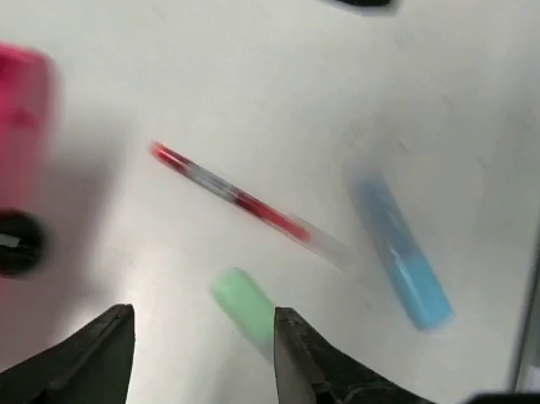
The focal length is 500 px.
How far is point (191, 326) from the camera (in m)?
0.304
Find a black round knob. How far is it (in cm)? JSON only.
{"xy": [11, 232], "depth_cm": 20.7}
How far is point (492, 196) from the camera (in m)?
0.335
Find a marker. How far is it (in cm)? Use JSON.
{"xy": [297, 228], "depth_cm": 32.1}
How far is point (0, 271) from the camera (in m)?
0.207
